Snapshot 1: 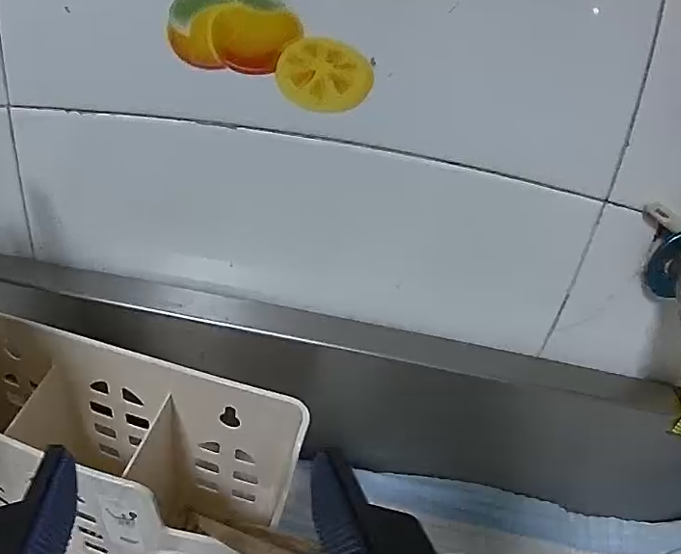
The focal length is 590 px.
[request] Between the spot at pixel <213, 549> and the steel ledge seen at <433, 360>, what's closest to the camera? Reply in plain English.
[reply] The spot at pixel <213, 549> is closer to the camera.
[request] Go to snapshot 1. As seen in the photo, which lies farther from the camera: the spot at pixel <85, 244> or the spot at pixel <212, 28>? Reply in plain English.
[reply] I think the spot at pixel <85, 244>.
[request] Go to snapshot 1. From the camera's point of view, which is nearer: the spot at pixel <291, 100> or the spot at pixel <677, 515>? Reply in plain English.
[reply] Pretty sure it's the spot at pixel <291, 100>.
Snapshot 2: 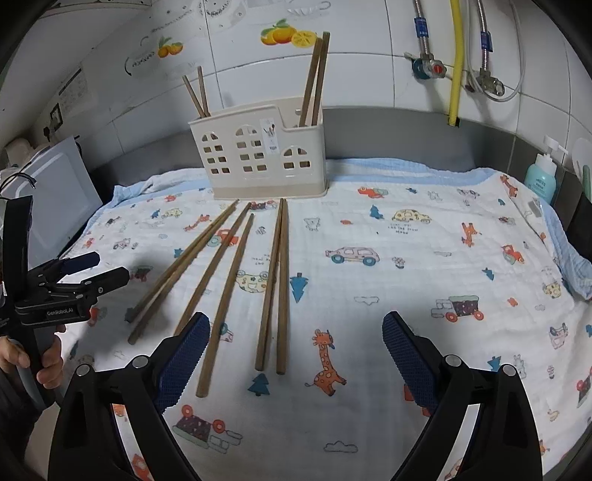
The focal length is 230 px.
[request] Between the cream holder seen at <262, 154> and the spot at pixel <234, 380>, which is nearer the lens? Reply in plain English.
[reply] The spot at pixel <234, 380> is closer.
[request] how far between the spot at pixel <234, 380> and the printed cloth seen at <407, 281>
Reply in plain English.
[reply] That's roughly 17.9 cm.
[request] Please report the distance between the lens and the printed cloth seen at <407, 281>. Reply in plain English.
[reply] Close to 20.1 cm.
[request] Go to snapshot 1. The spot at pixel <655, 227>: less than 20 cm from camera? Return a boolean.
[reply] False
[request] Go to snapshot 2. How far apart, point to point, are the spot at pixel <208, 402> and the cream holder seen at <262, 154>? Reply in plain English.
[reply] Best guess: 29.6 cm.
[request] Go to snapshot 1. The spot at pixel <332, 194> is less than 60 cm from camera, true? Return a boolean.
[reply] True
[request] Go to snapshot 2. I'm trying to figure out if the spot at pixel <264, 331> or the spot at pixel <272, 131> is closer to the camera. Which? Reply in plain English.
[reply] Going with the spot at pixel <264, 331>.
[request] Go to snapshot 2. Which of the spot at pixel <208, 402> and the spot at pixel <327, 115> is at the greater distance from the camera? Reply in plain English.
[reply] Probably the spot at pixel <327, 115>.
